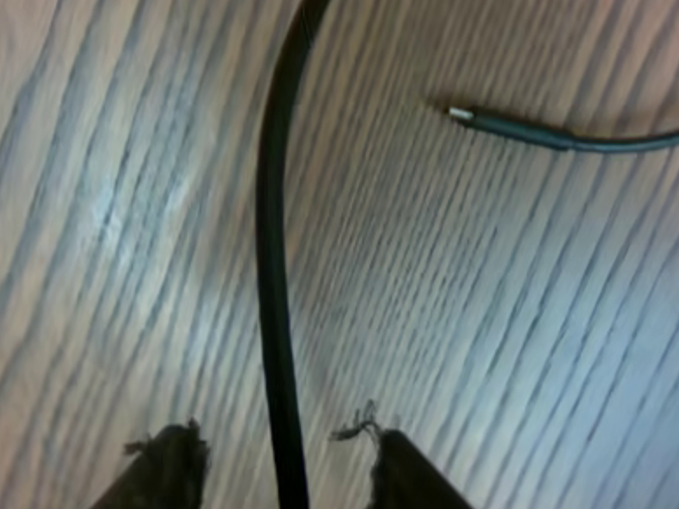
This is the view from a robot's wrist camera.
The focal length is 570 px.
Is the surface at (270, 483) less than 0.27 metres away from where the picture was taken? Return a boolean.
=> true
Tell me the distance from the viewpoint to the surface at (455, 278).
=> The camera is 0.180 metres from the surface at (455, 278).
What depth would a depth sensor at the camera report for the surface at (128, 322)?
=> I'd say 0.170 metres.
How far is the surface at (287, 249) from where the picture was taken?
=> It's 0.171 metres away.
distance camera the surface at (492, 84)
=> The camera is 0.166 metres from the surface at (492, 84).
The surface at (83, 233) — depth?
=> Depth: 0.162 metres.
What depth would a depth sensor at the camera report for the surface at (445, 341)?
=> The depth is 0.186 metres.
